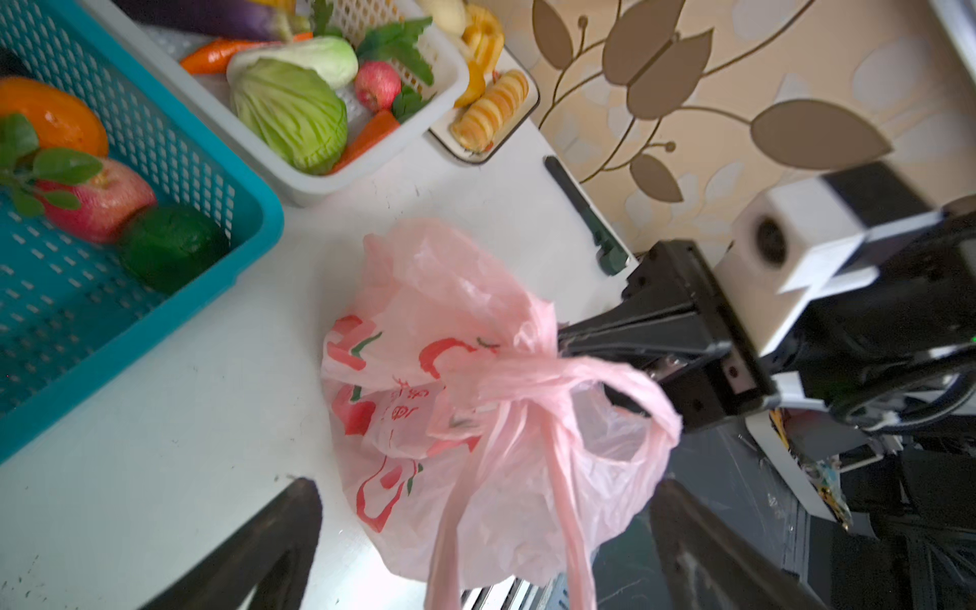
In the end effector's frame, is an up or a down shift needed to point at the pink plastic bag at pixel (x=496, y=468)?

Down.

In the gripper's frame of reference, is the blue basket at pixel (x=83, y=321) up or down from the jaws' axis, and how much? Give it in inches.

1.6 inches down.

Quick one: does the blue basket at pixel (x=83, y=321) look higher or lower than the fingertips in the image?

Higher.

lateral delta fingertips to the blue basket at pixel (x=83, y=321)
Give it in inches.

12.2 inches to the left.

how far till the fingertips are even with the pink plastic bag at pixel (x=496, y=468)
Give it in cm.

3.0 centimetres.

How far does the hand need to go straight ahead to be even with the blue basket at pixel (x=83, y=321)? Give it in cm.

17.2 centimetres.

